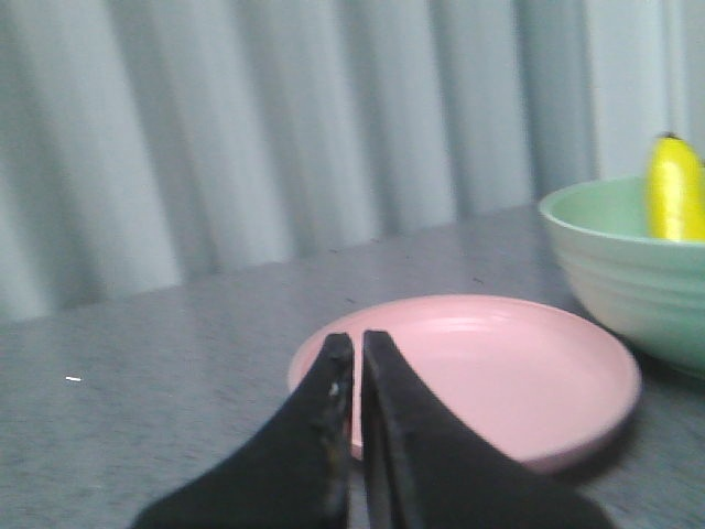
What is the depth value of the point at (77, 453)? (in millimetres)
about 335 mm

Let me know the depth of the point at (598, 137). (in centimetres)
about 69.8 cm

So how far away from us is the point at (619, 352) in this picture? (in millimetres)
about 309 mm

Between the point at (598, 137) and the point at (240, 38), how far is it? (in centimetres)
about 46.0 cm

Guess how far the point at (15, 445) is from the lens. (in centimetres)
about 35.1 cm

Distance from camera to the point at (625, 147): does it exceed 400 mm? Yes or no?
yes

